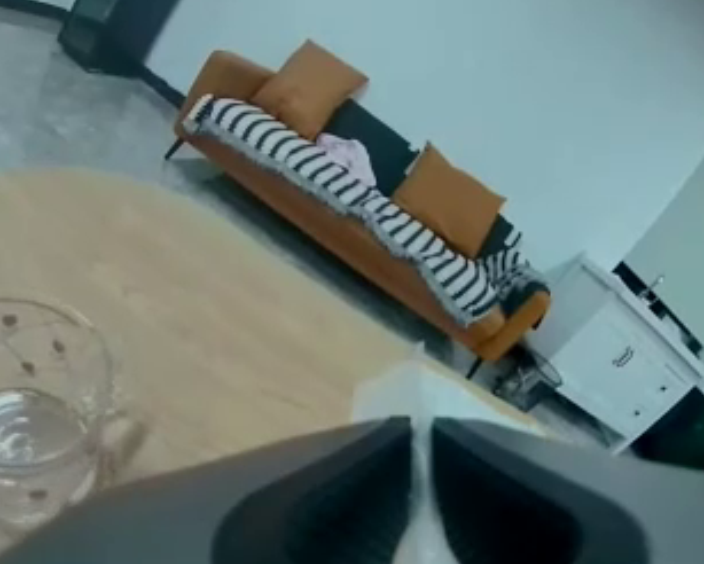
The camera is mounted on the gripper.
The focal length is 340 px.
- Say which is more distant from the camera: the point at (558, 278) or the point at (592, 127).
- the point at (558, 278)
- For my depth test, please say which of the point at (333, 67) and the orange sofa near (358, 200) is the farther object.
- the point at (333, 67)
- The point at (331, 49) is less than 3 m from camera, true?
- yes
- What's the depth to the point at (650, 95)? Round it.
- 1.3 m
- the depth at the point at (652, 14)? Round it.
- 1.1 m
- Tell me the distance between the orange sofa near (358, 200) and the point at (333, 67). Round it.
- 0.8 m
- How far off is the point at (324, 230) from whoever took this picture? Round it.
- 1.3 m
